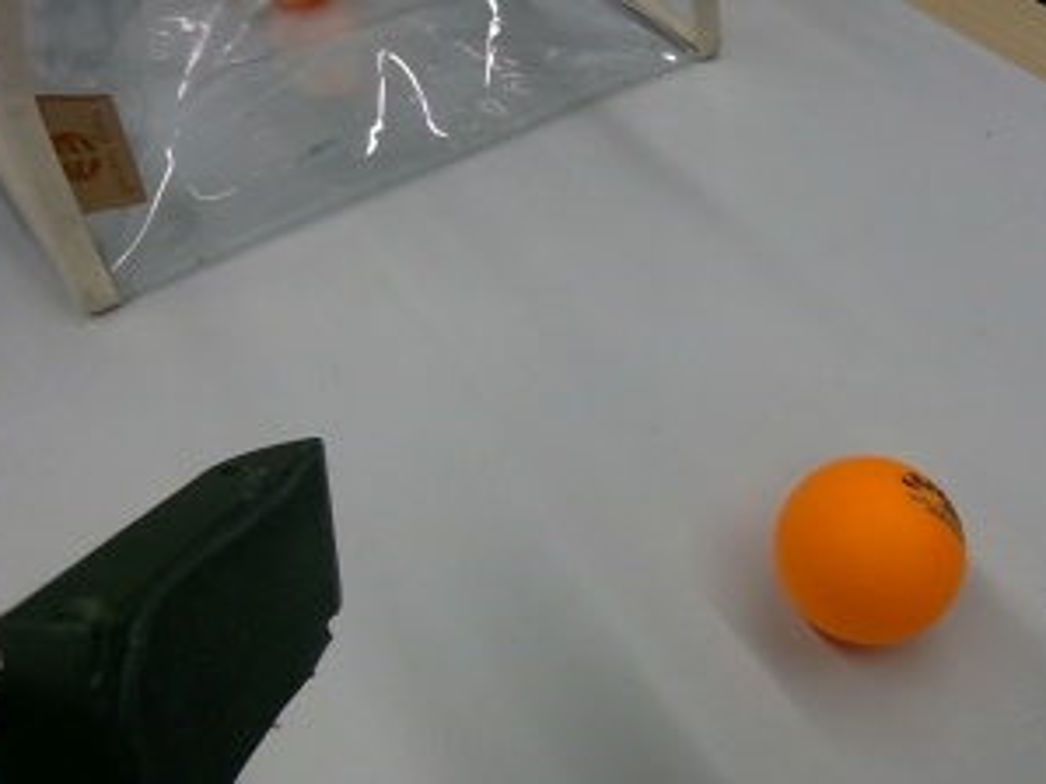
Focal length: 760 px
the ball_width (m): 0.04
camera depth of the ball (m): 0.15
